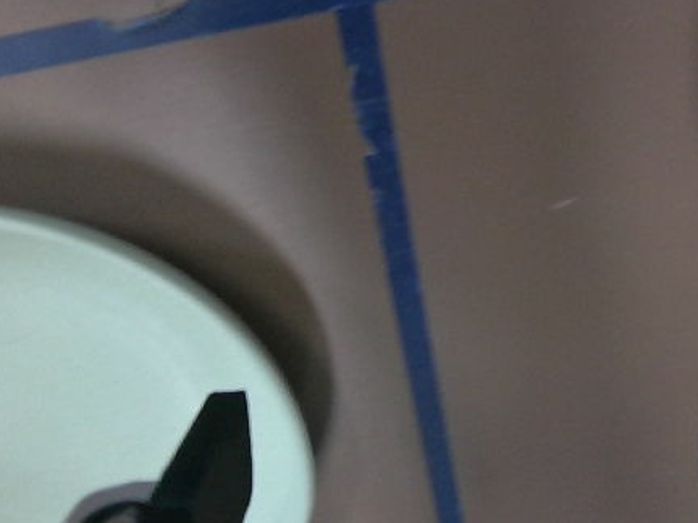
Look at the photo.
**What's the distance from my viewpoint to point (286, 372)? Answer in m.**
around 0.250 meters

**What's the distance from my viewpoint to point (238, 191)? Answer in m.**
around 0.214 meters

**What's the distance from my viewpoint to point (663, 364)? Answer in m.**
around 0.247 meters

**What's the distance from my viewpoint to point (233, 412)? Answer in m.**
around 0.138 meters

**What's the distance from my viewpoint to point (31, 452)? Answer in m.**
around 0.259 meters

**What's the distance from my viewpoint to point (10, 173)? Answer in m.**
around 0.211 meters

